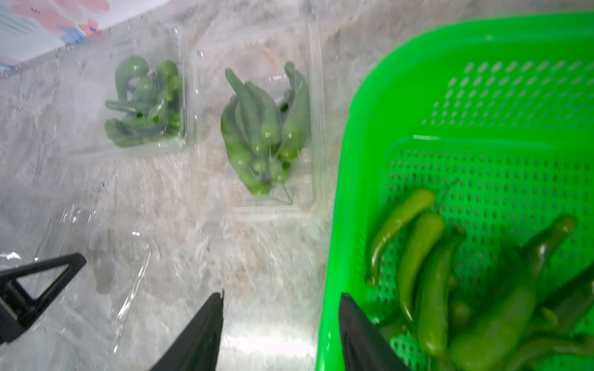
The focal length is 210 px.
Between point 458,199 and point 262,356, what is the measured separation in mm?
260

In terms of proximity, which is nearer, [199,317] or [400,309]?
[199,317]

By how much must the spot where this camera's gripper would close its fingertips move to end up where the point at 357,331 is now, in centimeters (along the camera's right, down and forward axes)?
(2.5, -0.2, -2.1)

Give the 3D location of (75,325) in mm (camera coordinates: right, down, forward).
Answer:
(-319, 199, 315)

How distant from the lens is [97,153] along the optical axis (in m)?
0.33

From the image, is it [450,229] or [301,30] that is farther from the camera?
[301,30]

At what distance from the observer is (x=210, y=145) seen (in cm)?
27.8

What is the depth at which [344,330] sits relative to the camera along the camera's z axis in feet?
0.29

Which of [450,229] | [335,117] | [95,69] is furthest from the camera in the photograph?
[95,69]

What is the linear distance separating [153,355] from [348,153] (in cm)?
34.7

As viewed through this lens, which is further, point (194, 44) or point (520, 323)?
point (194, 44)

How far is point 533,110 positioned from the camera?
154 mm

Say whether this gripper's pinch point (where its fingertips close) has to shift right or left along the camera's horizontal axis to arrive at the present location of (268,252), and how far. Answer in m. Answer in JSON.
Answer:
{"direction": "left", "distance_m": 0.022}

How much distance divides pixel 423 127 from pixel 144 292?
387 mm

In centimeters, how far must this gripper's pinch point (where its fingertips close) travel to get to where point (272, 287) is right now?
16.1

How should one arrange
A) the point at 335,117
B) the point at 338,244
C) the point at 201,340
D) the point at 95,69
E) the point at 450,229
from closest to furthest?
the point at 201,340 < the point at 338,244 < the point at 450,229 < the point at 335,117 < the point at 95,69

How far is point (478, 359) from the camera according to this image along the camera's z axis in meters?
0.14

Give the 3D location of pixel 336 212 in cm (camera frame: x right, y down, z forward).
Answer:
(3.2, 1.6, 13.5)

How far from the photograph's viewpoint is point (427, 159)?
203 mm

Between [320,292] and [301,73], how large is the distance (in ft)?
0.78

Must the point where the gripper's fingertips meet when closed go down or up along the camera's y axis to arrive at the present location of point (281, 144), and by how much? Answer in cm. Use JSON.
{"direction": "up", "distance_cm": 8.8}

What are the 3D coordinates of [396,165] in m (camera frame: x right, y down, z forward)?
(0.111, -0.019, 0.211)

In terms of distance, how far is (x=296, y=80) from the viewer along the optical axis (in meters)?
0.23

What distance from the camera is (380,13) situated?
0.23m

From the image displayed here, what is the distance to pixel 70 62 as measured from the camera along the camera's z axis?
36.2 cm

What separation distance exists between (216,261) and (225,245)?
0.075 feet

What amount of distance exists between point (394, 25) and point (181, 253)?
36.2cm
